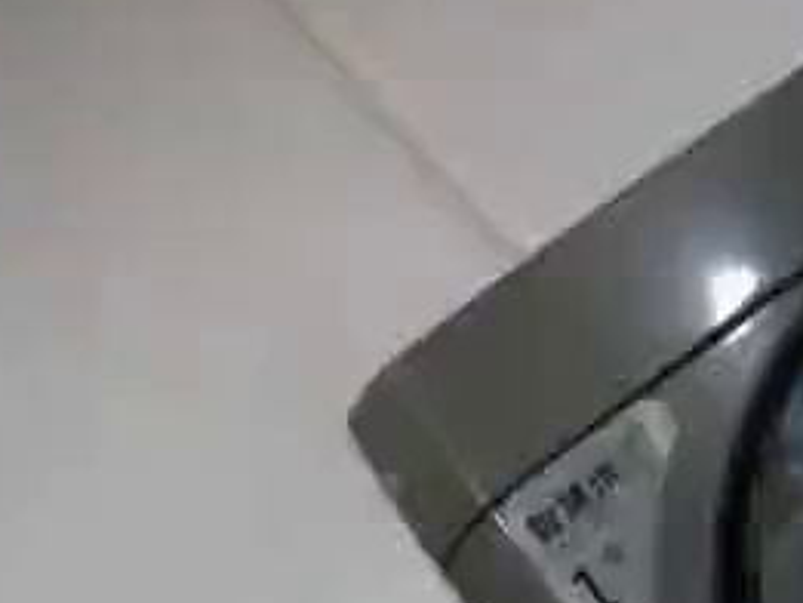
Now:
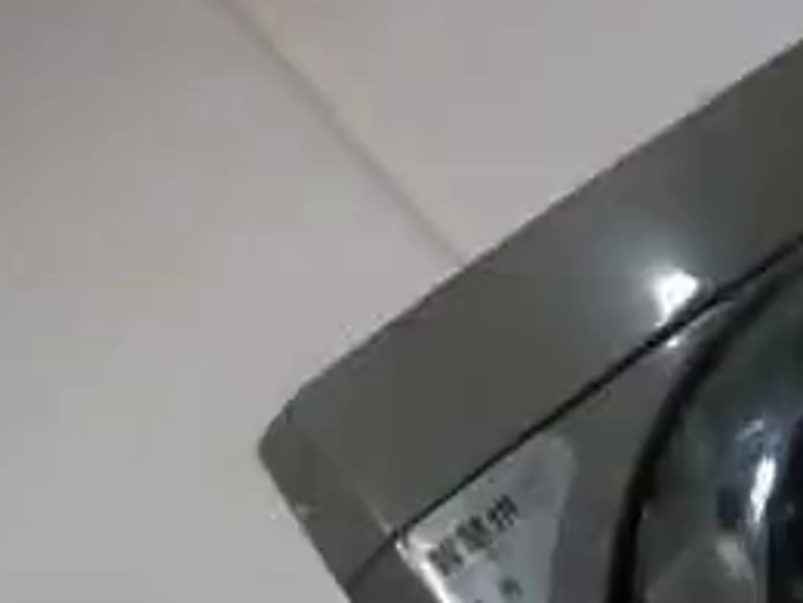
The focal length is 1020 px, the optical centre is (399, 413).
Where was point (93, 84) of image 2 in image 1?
[152, 91]
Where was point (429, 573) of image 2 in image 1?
[528, 542]
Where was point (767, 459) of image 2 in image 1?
out of view
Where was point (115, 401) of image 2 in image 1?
[176, 400]
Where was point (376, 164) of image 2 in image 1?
[435, 164]
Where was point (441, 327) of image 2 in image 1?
[531, 300]
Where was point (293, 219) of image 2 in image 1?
[352, 220]
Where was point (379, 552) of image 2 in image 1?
[475, 522]
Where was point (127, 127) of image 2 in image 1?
[185, 132]
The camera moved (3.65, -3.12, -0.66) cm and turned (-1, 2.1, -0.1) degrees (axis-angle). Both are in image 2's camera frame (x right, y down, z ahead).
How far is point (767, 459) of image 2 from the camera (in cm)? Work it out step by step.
Match in image 1: out of view, so can't triangulate
Estimated depth ≈ 59.6 cm
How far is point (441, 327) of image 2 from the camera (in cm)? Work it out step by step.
Match in image 1: (531, 300)
Lens distortion: small
Corrected for the turn = (531, 300) rotated by (1, -2.1, 0.1) degrees = (494, 283)
Disparity in x = 494 - 441 = 53 px
Pixels from centre = 494 - 399 = 95 px
Depth = (focal length · move right - pixels from centre · move ahead) / disparity = (1020 · 3.65 - 95 · (-0.66)) / 53 = (3723 - (-62.7)) / 53 = 3785.7 / 53 = 71.4 cm
